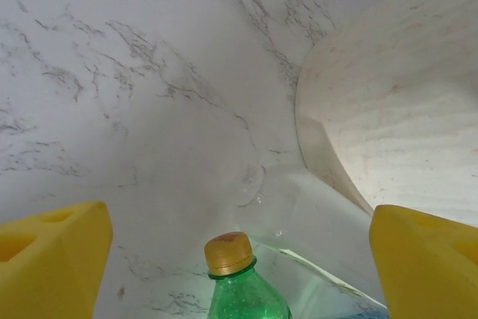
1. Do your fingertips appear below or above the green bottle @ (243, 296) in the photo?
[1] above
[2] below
[1] above
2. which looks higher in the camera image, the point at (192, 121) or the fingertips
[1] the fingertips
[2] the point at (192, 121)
[2] the point at (192, 121)
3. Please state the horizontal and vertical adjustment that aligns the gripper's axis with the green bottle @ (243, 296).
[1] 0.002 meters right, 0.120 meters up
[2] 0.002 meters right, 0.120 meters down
[2] 0.002 meters right, 0.120 meters down
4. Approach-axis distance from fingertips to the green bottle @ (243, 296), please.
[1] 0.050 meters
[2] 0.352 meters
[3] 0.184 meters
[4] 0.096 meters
[1] 0.050 meters
